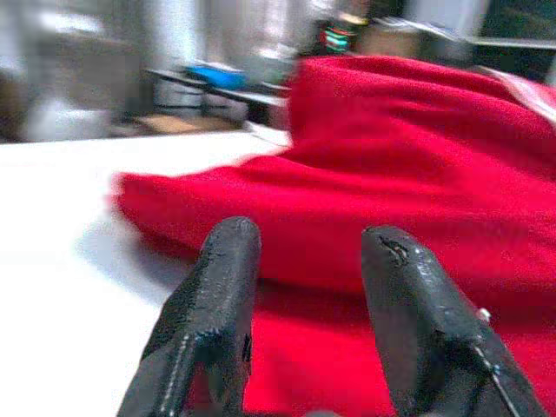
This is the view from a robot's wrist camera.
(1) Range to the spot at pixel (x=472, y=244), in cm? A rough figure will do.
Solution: Roughly 18 cm
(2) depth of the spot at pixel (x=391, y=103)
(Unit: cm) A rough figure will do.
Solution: Roughly 27 cm
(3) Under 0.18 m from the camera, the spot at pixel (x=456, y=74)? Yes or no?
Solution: No
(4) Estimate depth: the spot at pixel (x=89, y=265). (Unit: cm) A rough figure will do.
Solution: Roughly 30 cm
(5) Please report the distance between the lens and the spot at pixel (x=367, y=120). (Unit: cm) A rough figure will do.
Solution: Roughly 27 cm
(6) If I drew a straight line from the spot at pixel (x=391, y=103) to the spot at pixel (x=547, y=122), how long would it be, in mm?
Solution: Roughly 100 mm
